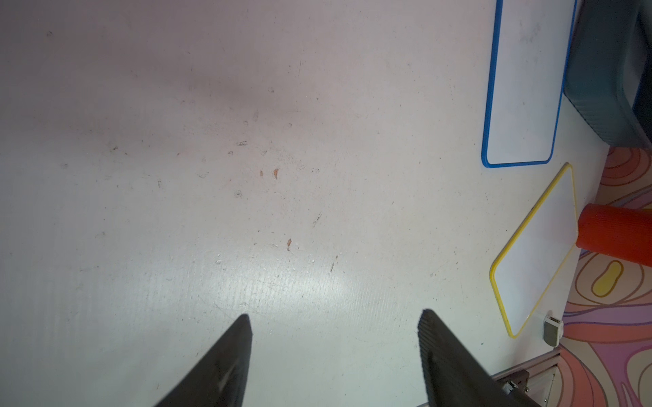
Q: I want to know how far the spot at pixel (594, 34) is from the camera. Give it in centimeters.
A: 36.6 centimeters.
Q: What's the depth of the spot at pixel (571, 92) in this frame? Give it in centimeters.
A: 39.7 centimeters.
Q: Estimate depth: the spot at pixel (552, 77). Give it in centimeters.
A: 38.0 centimeters.
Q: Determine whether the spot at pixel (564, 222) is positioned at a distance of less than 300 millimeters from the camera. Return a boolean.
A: False
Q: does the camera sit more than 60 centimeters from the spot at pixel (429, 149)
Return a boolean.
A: False
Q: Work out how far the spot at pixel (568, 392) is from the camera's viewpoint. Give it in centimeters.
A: 60.3 centimeters.
